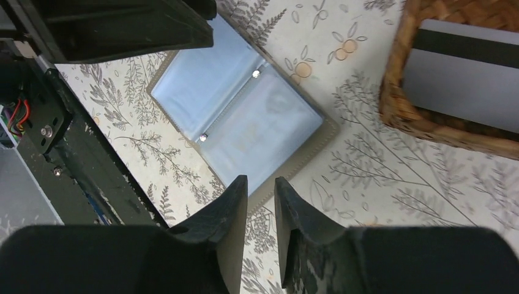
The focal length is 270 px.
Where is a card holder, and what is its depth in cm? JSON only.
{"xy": [256, 128], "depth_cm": 21.0}
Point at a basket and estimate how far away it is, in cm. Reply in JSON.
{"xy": [435, 127], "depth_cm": 10.7}
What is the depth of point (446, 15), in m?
0.165
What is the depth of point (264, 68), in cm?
20.8
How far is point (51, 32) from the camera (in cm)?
12.8
